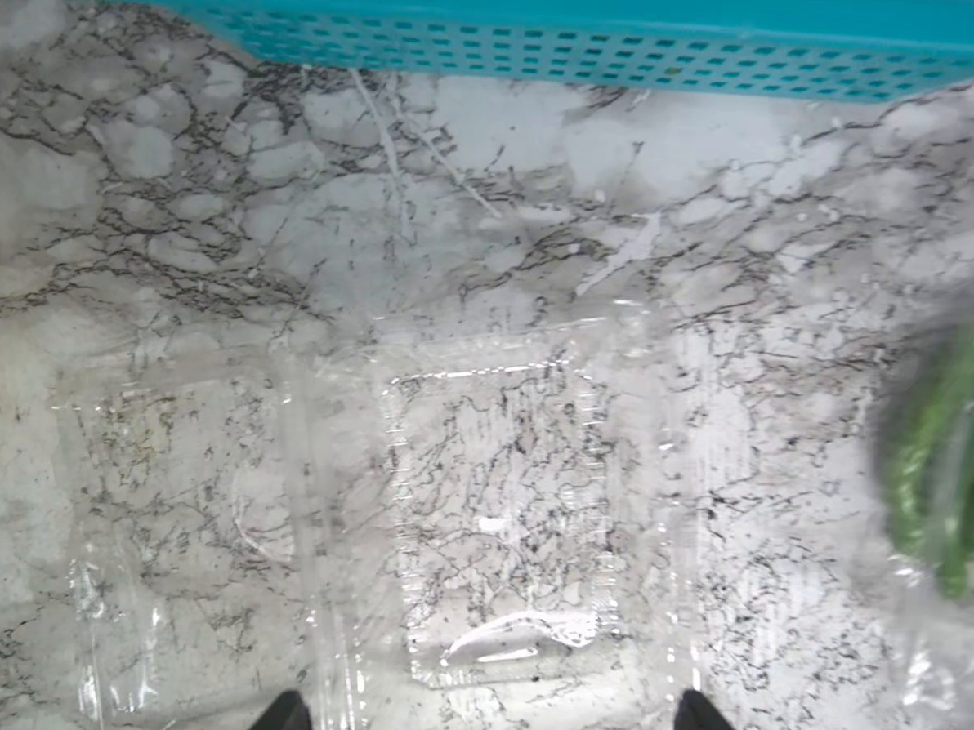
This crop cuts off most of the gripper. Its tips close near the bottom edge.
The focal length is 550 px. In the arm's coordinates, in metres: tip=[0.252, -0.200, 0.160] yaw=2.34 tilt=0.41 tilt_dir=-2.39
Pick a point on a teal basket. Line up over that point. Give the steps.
Teal basket: at (877, 5)
Going straight down, the gripper lands at: (472, 505)
Error right in the picture ≈ 0.097 m
Error up in the picture ≈ 0.138 m
Picture right, in the arm's axes = (cos(yaw), sin(yaw)) = (cos(2.34), sin(2.34)) = (-0.696, 0.718)
Picture up, in the arm's axes = (-sin(yaw), cos(yaw)) = (-0.718, -0.696)
Move = error right × picture right + error up × picture up = 0.097 × (-0.696, 0.718) + 0.138 × (-0.718, -0.696) = (-0.167, -0.026) m
Goal = tip + move = (0.252, -0.200) + (-0.167, -0.026) = (0.085, -0.226) m
Length of the move = √((-0.167)² + (-0.026)²) = 0.169 m
Lined up before moving (within 0.02 m)? 0.169 ≥ 0.02, so no
